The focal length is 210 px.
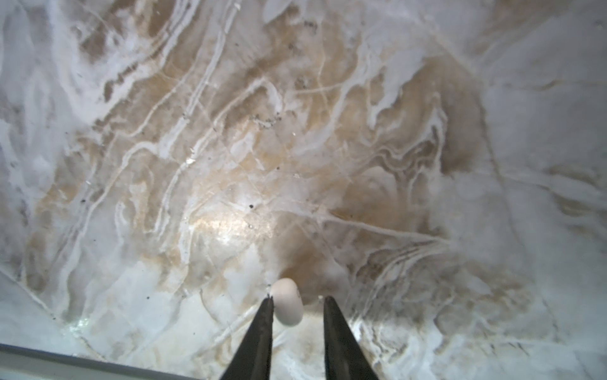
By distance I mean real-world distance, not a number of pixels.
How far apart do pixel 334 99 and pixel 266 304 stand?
8.4 centimetres

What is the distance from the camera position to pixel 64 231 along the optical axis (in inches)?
4.84

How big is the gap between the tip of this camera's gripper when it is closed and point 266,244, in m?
0.031

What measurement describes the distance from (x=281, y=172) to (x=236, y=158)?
0.072 feet

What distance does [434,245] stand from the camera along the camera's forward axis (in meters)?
0.097

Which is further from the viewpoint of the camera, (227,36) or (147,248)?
(147,248)

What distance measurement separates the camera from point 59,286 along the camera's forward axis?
0.435 feet

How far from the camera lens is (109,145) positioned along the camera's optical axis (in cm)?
10.7

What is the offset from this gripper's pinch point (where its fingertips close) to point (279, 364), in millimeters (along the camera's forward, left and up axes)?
(28, 9, -45)

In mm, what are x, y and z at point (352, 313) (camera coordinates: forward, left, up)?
(110, -28, -61)

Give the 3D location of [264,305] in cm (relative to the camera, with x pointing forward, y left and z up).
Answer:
(8.7, 1.4, -4.5)

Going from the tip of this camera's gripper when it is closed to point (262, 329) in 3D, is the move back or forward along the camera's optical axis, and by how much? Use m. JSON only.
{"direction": "back", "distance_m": 0.020}

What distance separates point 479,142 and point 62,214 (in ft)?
0.697

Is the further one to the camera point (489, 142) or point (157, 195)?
point (157, 195)

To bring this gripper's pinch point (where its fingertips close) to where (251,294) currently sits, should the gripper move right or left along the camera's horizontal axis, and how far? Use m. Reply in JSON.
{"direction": "left", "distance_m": 0.024}

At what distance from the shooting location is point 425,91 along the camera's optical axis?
8.4 cm

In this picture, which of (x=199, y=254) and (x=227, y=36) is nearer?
(x=227, y=36)

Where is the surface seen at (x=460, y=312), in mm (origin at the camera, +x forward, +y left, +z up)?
(102, -78, -56)

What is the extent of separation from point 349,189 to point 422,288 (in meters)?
0.058

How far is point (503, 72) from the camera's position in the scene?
80 millimetres

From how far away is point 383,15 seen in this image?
81 millimetres

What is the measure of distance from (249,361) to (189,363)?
10.4 centimetres

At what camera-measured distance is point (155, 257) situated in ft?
0.389

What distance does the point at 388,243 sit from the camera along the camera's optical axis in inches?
3.91

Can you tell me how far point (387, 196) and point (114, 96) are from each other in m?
0.135
